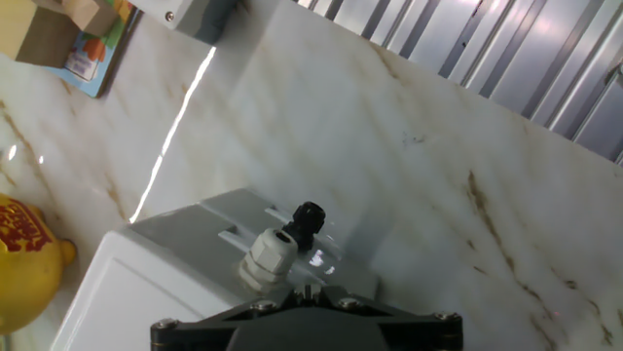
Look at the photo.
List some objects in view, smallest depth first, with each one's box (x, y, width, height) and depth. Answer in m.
- wooden block: [0, 0, 80, 67], 0.413 m
- yellow ceramic figurine: [0, 194, 76, 141], 0.434 m
- colorful book: [48, 0, 92, 98], 0.465 m

